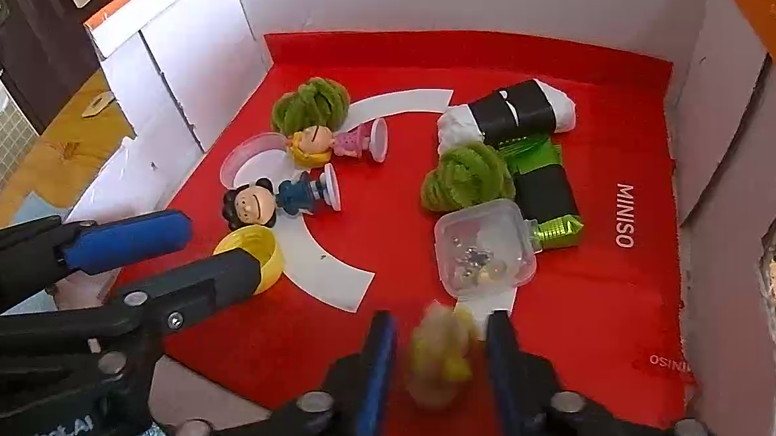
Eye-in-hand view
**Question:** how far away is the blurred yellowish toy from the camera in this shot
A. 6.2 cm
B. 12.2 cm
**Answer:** B

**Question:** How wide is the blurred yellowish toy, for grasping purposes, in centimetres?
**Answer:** 2.1 cm

